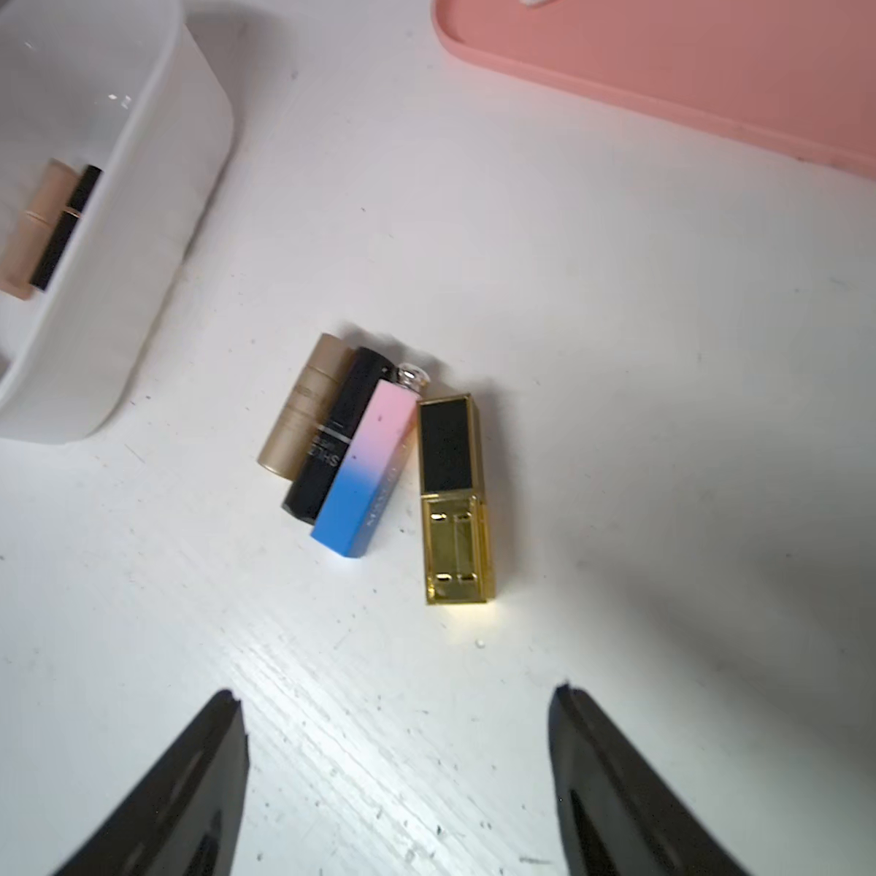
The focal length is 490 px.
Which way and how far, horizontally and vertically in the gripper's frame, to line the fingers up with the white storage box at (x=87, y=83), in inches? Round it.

left 8 in, up 5 in

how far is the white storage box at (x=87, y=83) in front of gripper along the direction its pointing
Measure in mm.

326 mm

